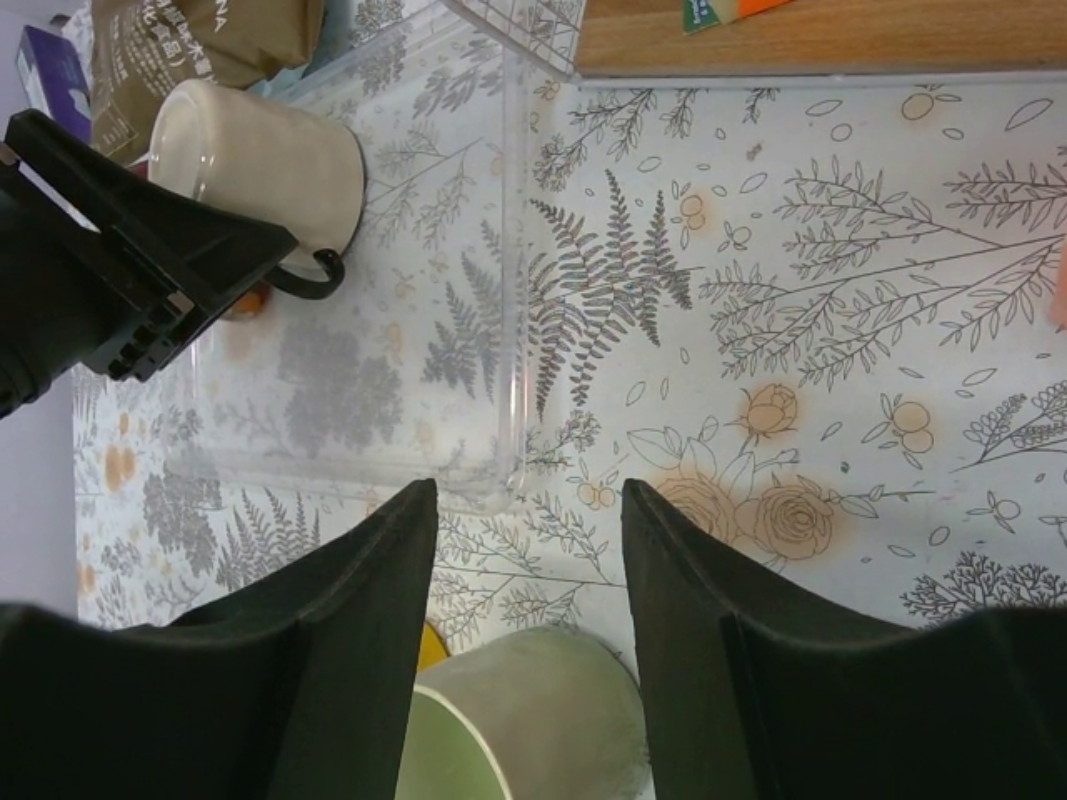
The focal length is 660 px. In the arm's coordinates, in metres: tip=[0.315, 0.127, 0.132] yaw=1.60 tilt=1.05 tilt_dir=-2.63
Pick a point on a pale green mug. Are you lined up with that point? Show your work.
Pale green mug: at (534, 734)
Going straight down, the gripper lands at: (737, 460)
Offset right in the picture ≈ -0.043 m
Offset up in the picture ≈ -0.090 m
Picture right, in the arm's axes = (cos(yaw), sin(yaw)) = (cos(1.60), sin(1.60)) = (-0.029, 1.000)
Picture up, in the arm's axes = (-sin(yaw), cos(yaw)) = (-1.000, -0.029)
Move = offset right × picture right + offset up × picture up = -0.043 × (-0.029, 1.000) + (-0.090) × (-1.000, -0.029) = (0.091, -0.040) m
Goal = tip + move = (0.315, 0.127) + (0.091, -0.040) = (0.406, 0.087) m
Length of the move = √(0.091² + (-0.040)²) = 0.099 m
Lined up (within 0.02 m)? 0.099 ≥ 0.02, so no
